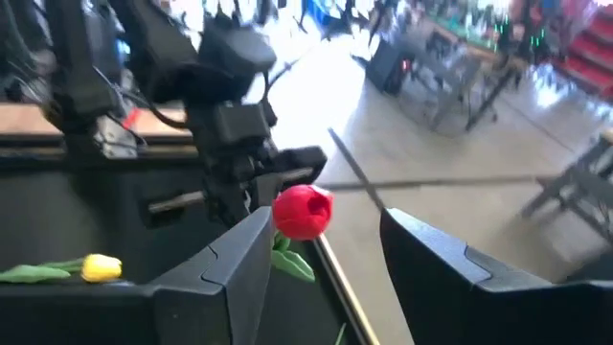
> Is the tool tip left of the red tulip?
No.
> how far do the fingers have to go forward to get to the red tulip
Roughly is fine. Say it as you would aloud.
Eleven centimetres.
